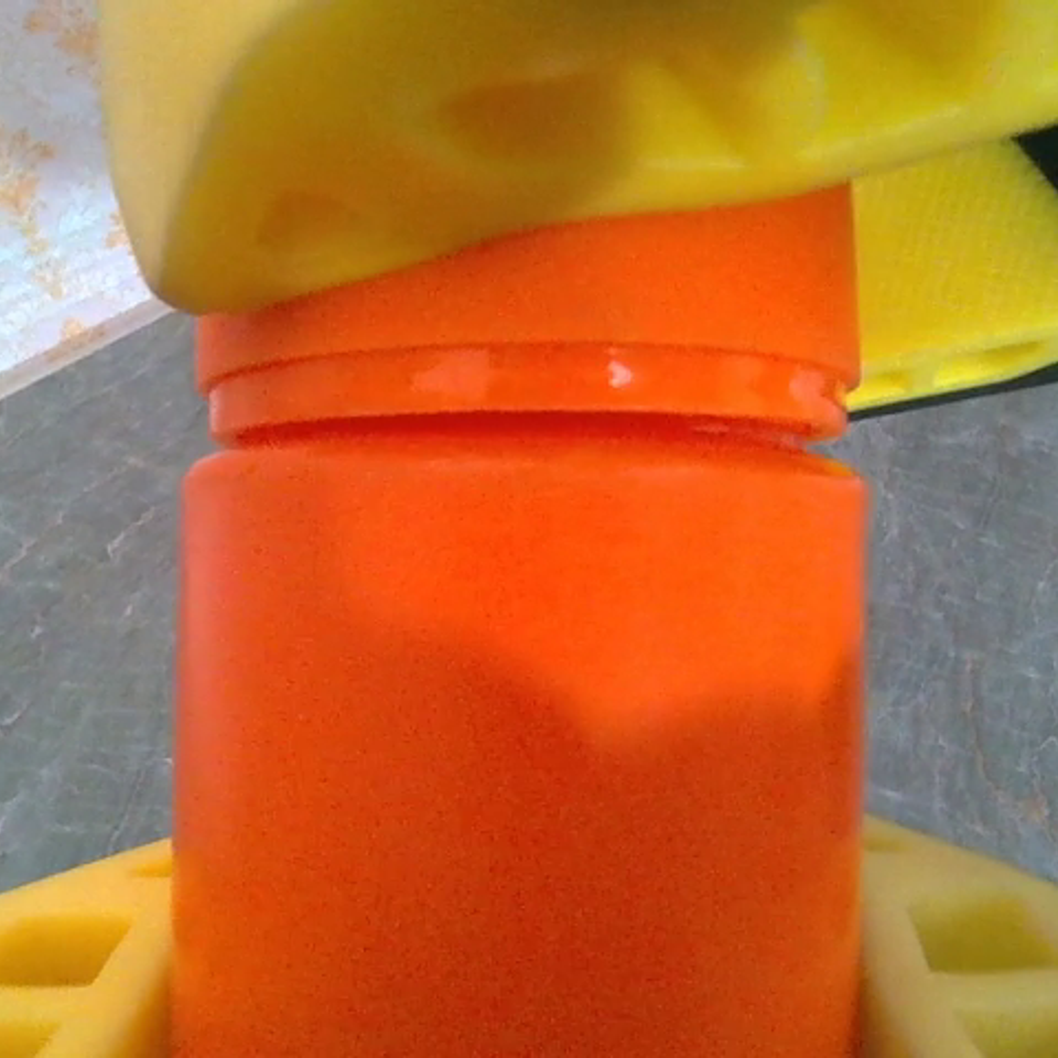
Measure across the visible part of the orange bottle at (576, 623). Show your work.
True size ≈ 5.0 cm
Edges: (184, 623), (860, 623)
Size in the image = 860 - 184 = 676 px
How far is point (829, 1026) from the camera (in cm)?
6.0
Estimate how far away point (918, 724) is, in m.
0.339
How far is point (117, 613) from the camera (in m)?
0.378
